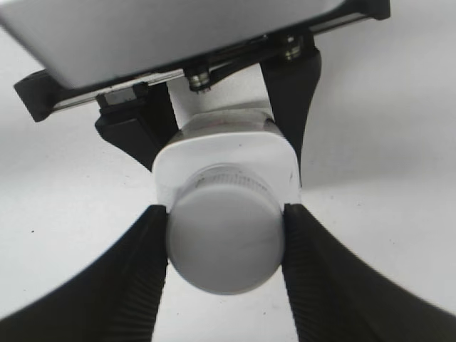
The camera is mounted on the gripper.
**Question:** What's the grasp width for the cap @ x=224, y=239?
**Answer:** The cap @ x=224, y=239 is approximately 3.5 centimeters in width.

